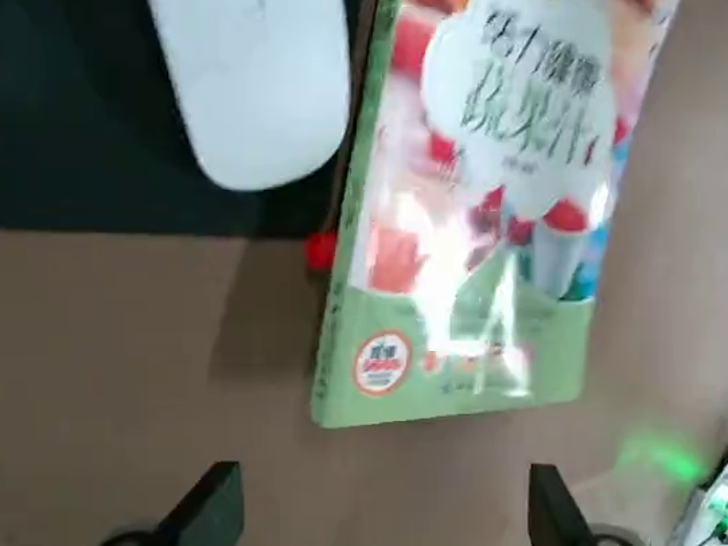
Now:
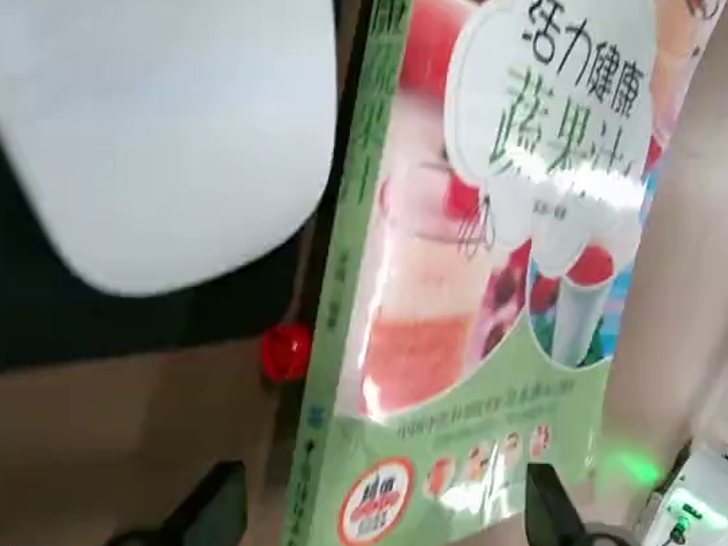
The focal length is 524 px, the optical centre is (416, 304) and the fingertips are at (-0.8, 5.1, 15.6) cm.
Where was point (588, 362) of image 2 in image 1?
[570, 298]
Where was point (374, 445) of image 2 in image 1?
[379, 317]
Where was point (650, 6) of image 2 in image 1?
[602, 15]
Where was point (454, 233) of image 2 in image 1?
[435, 172]
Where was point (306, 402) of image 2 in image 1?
[332, 280]
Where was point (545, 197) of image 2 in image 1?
[513, 154]
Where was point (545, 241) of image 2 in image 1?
[517, 189]
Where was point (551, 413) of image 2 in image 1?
[534, 334]
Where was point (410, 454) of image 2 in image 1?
[408, 333]
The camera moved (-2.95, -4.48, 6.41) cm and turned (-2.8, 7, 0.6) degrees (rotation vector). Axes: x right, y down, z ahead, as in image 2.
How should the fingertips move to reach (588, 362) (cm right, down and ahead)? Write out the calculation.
Same point in image 1: (570, 298)
Lens distortion: small
Without the rotation = (570, 298) rotated by (2.8, -7, -0.6) degrees = (503, 272)
Disparity in y = 272 - 362 = -90 px
Pixels from centre = 272 - 304 = -32 px
Depth = (focal length · move down - pixels from centre · move ahead) / disparity = (524 · (-4.48) - (-32) · 6.41) / (-90) = (-2347.52 - (-205.12)) / (-90) = -2142.4 / (-90) = 23.8 cm
Right of the camera = (x - centre x) · depth / focal length = (588 - 416) · 23.8 / 524 = 7.8 cm
Down from the camera = (y - centre y) · depth / focal length = (362 - 304) · 23.8 / 524 = 2.6 cm
Offset = (right, down, depth) - fingertips = (7.8, 2.6, 23.8) - (-0.8, 5.1, 15.6) = (8.6, -2.5, 8.2) cm
If I closed now, would that point be between the fingertips? no
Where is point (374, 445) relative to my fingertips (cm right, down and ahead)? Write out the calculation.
Same point in image 1: (379, 317)
Lens distortion: small
Without the rotation = (379, 317) rotated by (2.8, -7, -0.6) degrees = (314, 292)
Disparity in y = 292 - 445 = -153 px
Pixels from centre = 292 - 304 = -12 px
Depth = (focal length · move down - pixels from centre · move ahead) / disparity = (524 · (-4.48) - (-12) · 6.41) / (-153) = (-2347.52 - (-76.92)) / (-153) = -2270.6 / (-153) = 14.8 cm
Right of the camera = (x - centre x) · depth / focal length = (374 - 416) · 14.8 / 524 = -1.2 cm
Down from the camera = (y - centre y) · depth / focal length = (445 - 304) · 14.8 / 524 = 4.0 cm
Offset = (right, down, depth) - fingertips = (-1.2, 4.0, 14.8) - (-0.8, 5.1, 15.6) = (-0.4, -1.1, -0.8) cm
If I closed now, would that point be between the fingertips? maybe
